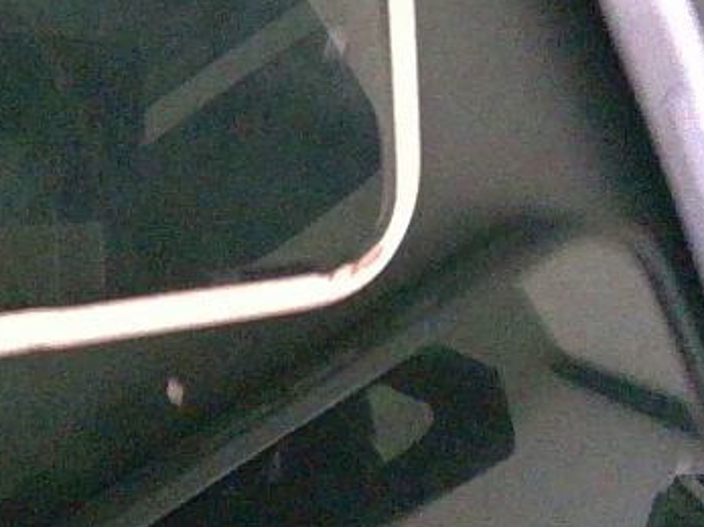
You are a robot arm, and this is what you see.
Of point 609,53 and point 65,450, which has the smaller depth? point 65,450
Of point 78,29 and point 301,365, which has the smaller depth? point 78,29
Estimate the camera's range to point 112,361. 10.1 centimeters
Depth of point 358,517 from the viewer? 12.0 centimeters
Report the depth value at point 437,292. 11.8 centimeters
